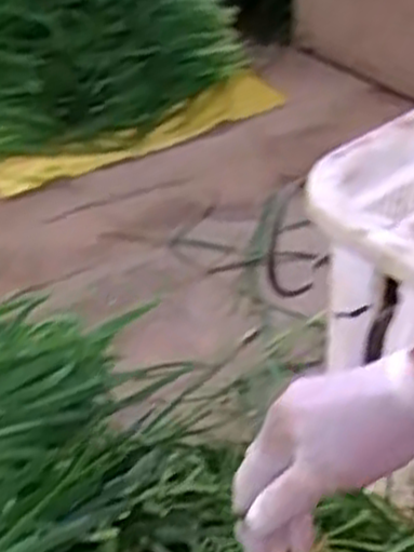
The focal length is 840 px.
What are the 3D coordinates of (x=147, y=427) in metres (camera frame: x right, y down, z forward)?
(-0.066, 0.167, 0.919)

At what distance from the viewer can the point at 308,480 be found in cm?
40.6

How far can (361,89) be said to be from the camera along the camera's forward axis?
5.032 feet

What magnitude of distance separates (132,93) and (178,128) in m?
0.098

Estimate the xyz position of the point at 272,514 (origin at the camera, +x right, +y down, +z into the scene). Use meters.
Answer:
(0.032, 0.118, 0.418)

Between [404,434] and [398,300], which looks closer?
[404,434]

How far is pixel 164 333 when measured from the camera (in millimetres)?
1016

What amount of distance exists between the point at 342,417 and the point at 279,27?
135.4 cm

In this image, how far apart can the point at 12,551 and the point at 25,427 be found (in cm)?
9.3

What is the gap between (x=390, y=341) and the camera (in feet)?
2.302

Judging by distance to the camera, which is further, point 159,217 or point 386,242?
point 159,217

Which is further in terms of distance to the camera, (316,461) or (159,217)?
(159,217)

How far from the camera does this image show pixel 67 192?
50.44 inches

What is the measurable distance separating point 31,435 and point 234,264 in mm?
579

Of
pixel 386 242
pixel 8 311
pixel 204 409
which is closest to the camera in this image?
pixel 386 242

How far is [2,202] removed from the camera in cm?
126.6

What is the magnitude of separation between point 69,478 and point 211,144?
35.80 inches

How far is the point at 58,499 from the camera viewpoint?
56.5 cm

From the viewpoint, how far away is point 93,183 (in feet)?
4.263

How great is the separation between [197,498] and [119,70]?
84.2 cm

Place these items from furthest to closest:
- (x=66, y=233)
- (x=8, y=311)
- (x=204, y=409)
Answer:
1. (x=66, y=233)
2. (x=204, y=409)
3. (x=8, y=311)

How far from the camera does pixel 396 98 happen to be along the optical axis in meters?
1.520

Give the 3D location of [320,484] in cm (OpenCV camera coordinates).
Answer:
(5.4, 10.0, 40.6)
